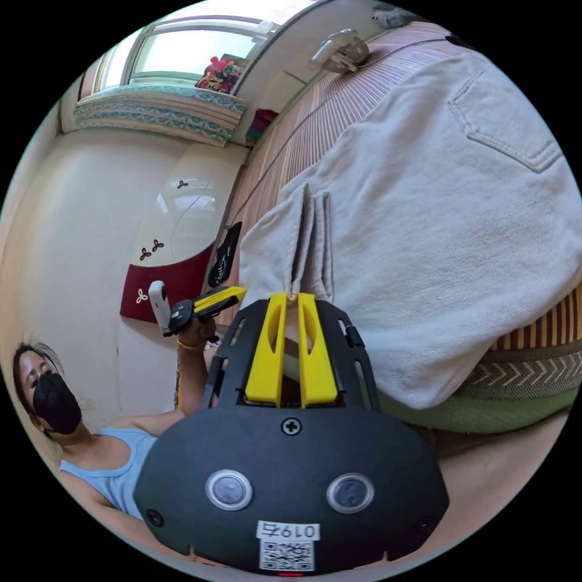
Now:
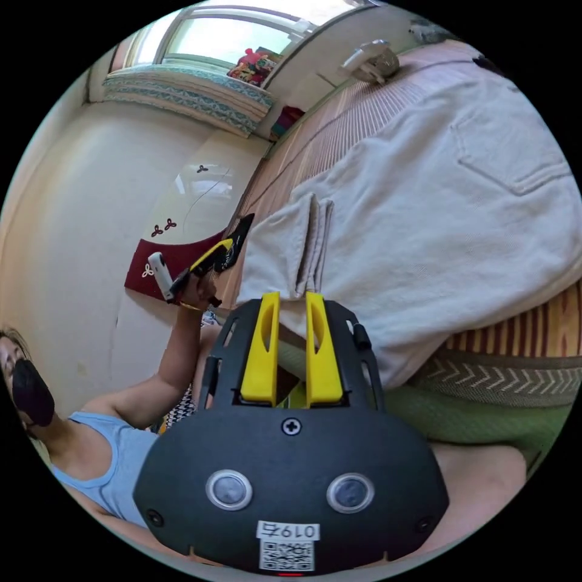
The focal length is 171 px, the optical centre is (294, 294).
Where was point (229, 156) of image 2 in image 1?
[208, 167]
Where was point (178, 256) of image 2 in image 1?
[170, 277]
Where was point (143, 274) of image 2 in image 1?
[138, 300]
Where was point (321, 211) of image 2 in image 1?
[318, 204]
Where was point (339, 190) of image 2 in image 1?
[333, 182]
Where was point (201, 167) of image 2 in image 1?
[181, 183]
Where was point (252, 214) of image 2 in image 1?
[239, 223]
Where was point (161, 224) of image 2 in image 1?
[148, 246]
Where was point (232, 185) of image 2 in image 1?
[214, 197]
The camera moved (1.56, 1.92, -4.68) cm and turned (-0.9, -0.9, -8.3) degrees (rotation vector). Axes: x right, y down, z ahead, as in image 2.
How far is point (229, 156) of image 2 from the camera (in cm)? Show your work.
Match in image 1: (208, 167)
Lens distortion: too large to triangulate
Depth by eye ≈ 166.9 cm
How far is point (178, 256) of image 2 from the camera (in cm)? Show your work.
Match in image 1: (170, 277)
Lens distortion: too large to triangulate
Depth by eye ≈ 140.8 cm
